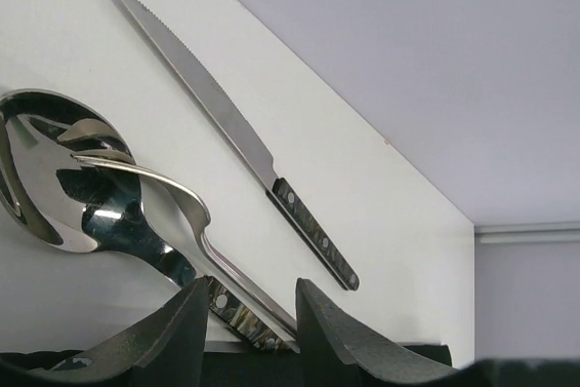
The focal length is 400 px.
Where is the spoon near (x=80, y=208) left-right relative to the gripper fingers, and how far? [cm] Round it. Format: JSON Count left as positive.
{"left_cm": 5}

